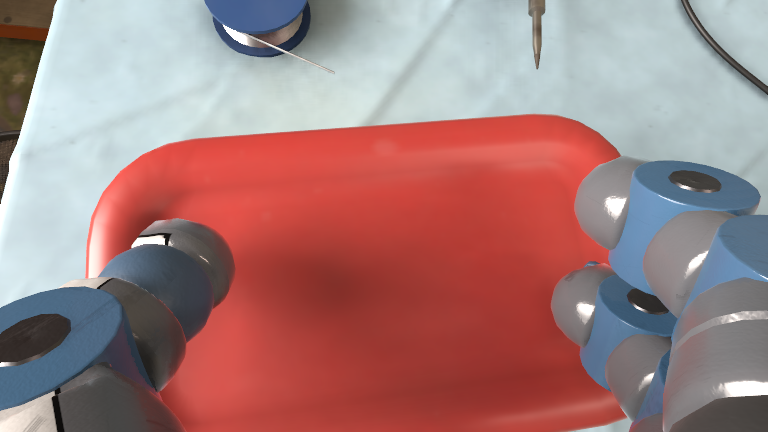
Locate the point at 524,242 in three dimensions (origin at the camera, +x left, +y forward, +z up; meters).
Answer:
(-0.044, 0.142, -0.008)

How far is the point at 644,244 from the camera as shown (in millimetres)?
88

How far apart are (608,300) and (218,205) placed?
10.9cm

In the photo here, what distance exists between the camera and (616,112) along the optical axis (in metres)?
0.232

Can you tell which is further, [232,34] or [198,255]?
[232,34]

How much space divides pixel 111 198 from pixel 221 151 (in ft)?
0.109

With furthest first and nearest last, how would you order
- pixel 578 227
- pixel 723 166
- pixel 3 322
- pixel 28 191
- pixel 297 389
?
pixel 723 166 > pixel 28 191 > pixel 578 227 > pixel 297 389 > pixel 3 322

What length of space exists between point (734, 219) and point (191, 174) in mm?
129

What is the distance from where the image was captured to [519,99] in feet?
0.749

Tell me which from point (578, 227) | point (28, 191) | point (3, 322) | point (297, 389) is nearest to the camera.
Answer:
point (3, 322)

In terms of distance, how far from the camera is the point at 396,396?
0.126 meters

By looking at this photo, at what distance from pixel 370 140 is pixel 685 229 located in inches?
3.49

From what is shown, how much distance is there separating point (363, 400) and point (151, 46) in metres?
0.194

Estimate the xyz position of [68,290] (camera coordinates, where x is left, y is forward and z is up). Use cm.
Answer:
(5.7, 8.2, -1.3)

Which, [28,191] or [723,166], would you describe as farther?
[723,166]

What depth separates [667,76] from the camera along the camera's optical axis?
0.792ft

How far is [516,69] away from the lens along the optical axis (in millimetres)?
233

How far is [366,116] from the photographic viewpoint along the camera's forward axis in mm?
217

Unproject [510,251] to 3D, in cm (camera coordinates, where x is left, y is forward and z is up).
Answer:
(-3.9, 14.0, -1.1)

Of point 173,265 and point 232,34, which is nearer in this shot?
point 173,265

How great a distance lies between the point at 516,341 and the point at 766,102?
0.732 feet

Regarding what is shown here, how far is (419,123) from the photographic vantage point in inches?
5.72

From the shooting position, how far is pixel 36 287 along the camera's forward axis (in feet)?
0.606
